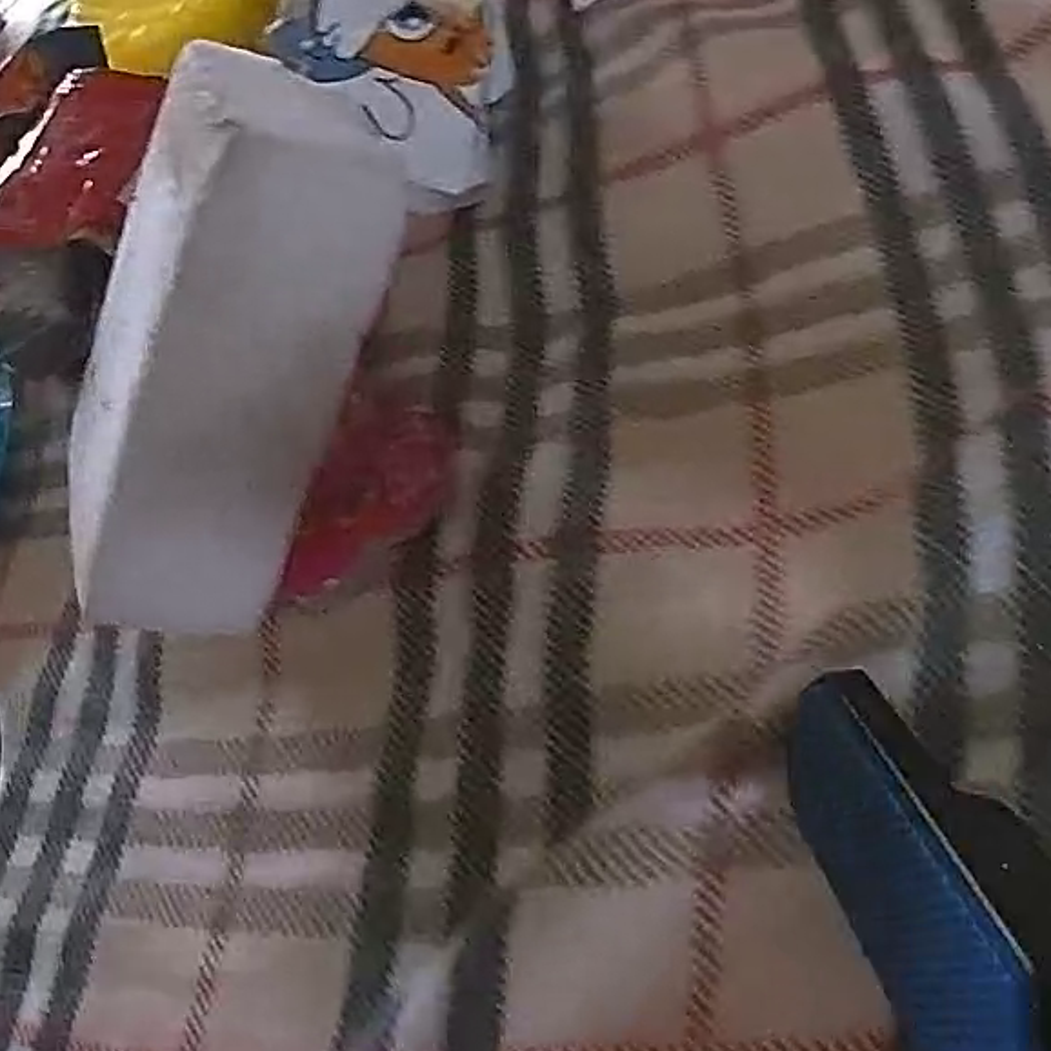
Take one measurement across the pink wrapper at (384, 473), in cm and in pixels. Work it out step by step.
Actual size ~ 3.1 cm
Endpoints: (339, 584), (415, 399)
Size in the image = sqrt((415 - 339)**2 + (584 - 399)**2) = 200 px
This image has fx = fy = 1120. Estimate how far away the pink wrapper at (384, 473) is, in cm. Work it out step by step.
Distance from the camera = focal length * actual size / size in the image = 1120 * 3.1 / 200 = 17.4 cm
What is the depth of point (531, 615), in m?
0.151
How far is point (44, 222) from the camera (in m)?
0.205
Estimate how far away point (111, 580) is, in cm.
15.9
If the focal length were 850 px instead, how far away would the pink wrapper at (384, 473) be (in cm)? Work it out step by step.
Distance from the camera = focal length * actual size / size in the image = 850 * 3.1 / 200 = 13.2 cm
